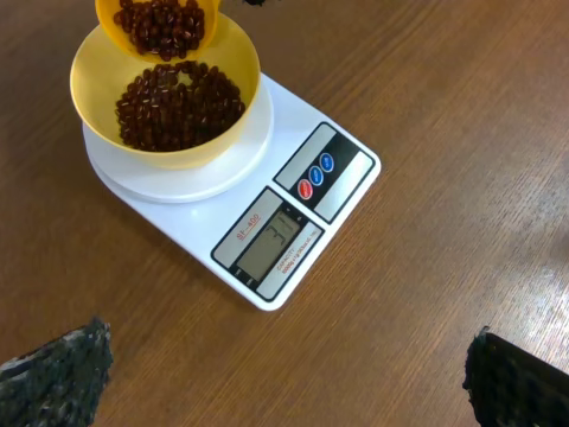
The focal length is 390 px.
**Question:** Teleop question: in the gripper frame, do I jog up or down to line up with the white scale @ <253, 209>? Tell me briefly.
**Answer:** You'd move down.

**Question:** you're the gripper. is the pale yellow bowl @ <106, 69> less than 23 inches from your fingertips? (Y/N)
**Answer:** Y

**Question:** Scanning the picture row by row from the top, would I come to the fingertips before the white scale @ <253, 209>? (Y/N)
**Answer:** N.

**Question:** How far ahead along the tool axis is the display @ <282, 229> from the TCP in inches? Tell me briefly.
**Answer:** About 7.2 inches.

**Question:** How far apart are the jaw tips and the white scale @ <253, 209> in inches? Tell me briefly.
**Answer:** Around 7.7 inches to the white scale @ <253, 209>.

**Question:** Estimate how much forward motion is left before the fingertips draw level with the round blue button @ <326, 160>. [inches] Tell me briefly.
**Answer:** 8.8 inches or so.

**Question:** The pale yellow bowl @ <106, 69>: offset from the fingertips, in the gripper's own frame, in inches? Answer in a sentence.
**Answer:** You'd move 5.2 inches to the left, 1.8 inches up and 8.4 inches forward.

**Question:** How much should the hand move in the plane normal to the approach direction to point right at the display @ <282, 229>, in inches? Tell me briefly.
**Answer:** It's 0.3 inches to the left and 2.5 inches down.

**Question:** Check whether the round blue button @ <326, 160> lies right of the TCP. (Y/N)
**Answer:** Y

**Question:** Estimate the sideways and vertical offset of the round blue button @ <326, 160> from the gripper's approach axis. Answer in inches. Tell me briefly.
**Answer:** Move 1.0 inches to the right and 1.0 inches down.

